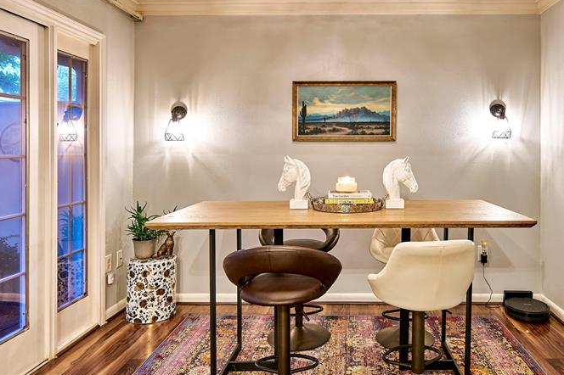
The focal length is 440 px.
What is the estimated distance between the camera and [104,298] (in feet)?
11.8

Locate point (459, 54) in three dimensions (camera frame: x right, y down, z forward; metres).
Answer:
(1.55, -1.15, 3.75)

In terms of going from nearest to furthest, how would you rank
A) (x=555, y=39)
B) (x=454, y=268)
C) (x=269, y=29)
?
(x=454, y=268)
(x=555, y=39)
(x=269, y=29)

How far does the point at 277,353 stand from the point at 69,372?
1.52m

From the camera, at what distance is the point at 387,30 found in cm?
384

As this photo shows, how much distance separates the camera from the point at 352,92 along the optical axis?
3.88 metres

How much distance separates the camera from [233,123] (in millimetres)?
4019

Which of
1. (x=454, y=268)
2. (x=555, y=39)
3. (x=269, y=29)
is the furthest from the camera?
(x=269, y=29)

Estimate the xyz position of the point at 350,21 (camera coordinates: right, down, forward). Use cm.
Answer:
(61, -143, 388)

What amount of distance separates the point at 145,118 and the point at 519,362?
11.7ft

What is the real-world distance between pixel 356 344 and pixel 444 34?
2722mm

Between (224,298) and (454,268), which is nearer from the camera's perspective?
(454,268)

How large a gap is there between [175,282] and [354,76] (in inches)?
92.9

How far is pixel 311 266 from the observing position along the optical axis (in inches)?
71.7

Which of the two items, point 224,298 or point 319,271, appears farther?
point 224,298

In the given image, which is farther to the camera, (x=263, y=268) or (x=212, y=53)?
(x=212, y=53)

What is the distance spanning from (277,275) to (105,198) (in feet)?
6.77

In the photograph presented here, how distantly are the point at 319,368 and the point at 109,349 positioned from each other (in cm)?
147

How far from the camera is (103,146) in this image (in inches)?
141

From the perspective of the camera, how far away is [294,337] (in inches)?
117

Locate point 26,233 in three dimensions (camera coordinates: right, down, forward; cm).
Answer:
(-151, 29, 281)

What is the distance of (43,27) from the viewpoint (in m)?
3.02

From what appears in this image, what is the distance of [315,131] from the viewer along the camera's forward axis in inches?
155
